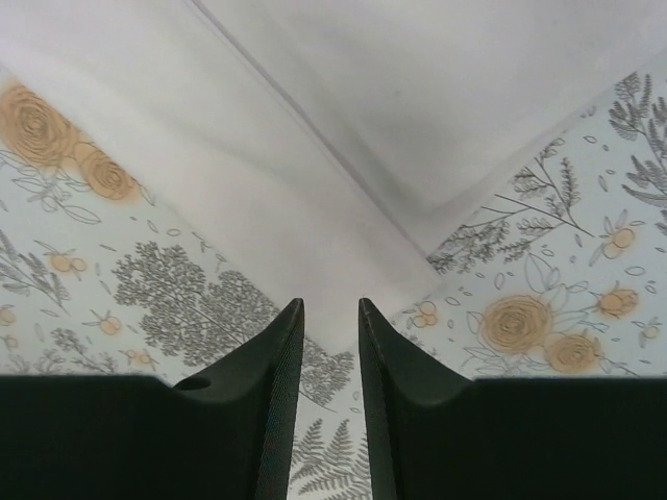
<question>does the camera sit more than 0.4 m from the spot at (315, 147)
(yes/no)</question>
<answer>No.</answer>
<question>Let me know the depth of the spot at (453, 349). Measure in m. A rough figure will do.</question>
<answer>Close to 0.24 m.</answer>
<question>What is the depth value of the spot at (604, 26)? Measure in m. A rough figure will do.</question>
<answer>Looks like 0.18 m.</answer>
